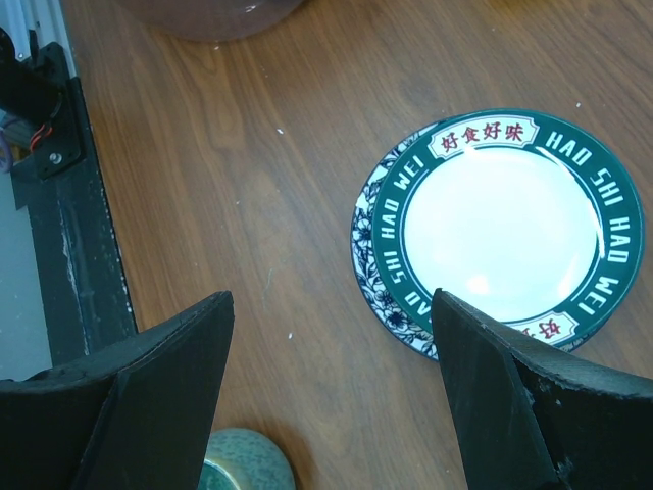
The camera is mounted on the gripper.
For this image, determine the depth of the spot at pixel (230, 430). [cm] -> 33.8 cm
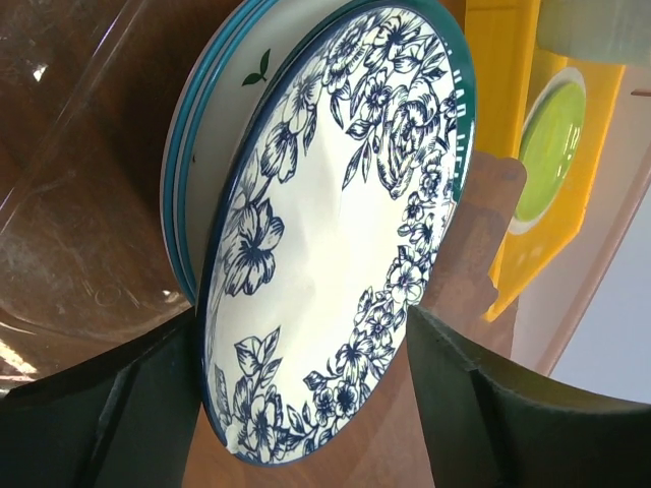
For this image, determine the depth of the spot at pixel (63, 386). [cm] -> 7.4 cm
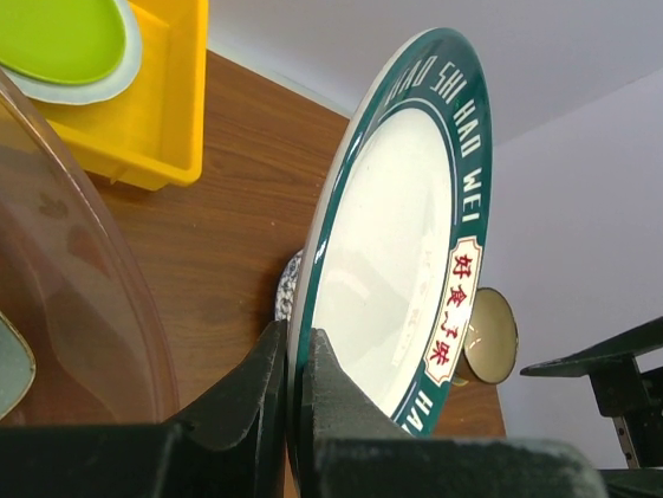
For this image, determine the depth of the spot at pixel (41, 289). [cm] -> 30.0 cm
